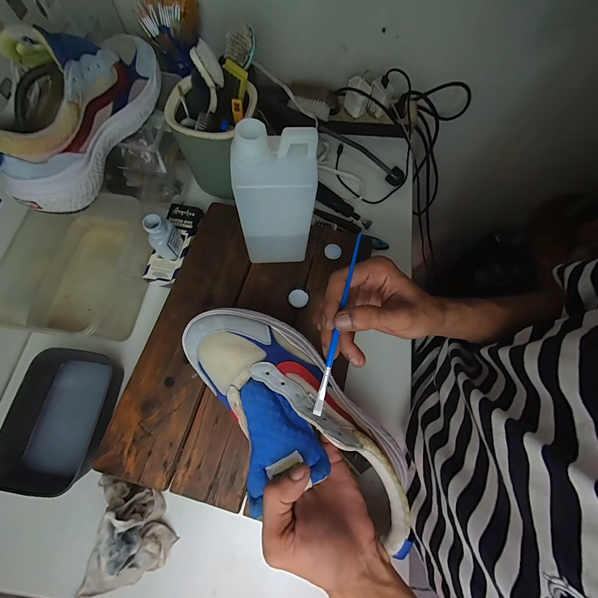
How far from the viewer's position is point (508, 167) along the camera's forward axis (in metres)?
0.791

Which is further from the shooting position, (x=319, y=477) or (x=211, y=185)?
(x=211, y=185)

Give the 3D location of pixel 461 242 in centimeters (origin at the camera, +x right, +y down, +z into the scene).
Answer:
(59.5, -20.8, 103.7)

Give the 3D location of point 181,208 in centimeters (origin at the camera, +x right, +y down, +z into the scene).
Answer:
(-20.0, -15.5, 48.1)

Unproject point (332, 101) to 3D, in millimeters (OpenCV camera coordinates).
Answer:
(61, -361, 516)

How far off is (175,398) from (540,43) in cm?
93.0

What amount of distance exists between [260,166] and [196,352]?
19.8 cm

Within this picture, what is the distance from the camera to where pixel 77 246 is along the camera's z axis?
0.454 metres

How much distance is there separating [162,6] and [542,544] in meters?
0.850

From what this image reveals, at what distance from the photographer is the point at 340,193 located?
53.4 cm

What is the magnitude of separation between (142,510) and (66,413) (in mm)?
172

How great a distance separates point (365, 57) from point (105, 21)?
19.83 inches

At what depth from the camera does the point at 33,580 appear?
1.186ft

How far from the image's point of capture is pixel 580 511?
0.547ft

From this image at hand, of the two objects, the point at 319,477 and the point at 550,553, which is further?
the point at 319,477

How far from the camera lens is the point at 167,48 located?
50.7 cm

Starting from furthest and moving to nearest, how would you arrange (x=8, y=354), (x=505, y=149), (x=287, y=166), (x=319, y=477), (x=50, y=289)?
(x=505, y=149)
(x=50, y=289)
(x=8, y=354)
(x=287, y=166)
(x=319, y=477)

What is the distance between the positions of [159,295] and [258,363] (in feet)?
0.905

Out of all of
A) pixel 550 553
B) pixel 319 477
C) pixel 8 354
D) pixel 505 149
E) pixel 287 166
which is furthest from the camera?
pixel 505 149

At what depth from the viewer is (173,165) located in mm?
539

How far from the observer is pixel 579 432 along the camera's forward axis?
0.195 m

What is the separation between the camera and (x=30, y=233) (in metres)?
0.414

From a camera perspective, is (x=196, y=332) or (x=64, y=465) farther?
(x=64, y=465)
